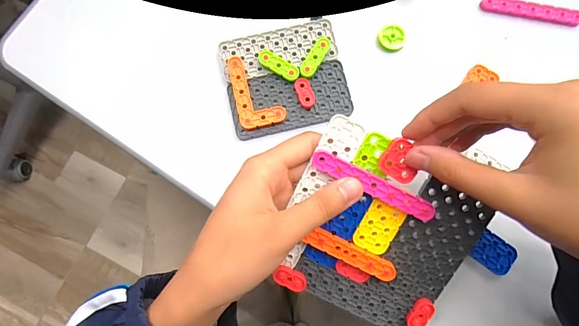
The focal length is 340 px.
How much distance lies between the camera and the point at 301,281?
0.240 meters

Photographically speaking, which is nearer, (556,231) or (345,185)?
(556,231)

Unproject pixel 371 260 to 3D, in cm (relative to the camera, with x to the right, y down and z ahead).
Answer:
(5.7, 6.7, 23.1)

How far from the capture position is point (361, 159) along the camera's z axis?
0.729ft

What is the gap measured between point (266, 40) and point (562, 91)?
211mm

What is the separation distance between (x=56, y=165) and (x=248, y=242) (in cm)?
92.2

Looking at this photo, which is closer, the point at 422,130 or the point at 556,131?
the point at 556,131

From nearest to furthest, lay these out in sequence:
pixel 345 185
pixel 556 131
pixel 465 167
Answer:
pixel 556 131 < pixel 465 167 < pixel 345 185

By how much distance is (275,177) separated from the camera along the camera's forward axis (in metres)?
0.212

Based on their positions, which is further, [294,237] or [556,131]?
[294,237]

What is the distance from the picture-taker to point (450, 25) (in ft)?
0.959

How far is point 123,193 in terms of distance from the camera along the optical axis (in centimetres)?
89.2

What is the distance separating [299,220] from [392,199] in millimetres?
66

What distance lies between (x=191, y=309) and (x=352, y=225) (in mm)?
115

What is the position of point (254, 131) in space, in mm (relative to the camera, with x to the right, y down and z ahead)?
(-29, -26, 277)

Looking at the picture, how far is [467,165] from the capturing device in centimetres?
18.5

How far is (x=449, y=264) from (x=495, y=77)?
163 millimetres

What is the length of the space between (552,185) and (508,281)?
0.140 m

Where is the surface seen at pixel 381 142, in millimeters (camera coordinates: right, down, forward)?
(60, -14, 219)

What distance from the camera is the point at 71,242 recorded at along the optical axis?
866 mm

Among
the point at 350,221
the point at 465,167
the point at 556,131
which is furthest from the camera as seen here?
the point at 350,221

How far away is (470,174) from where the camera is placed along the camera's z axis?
0.598ft

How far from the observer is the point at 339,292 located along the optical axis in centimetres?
24.7
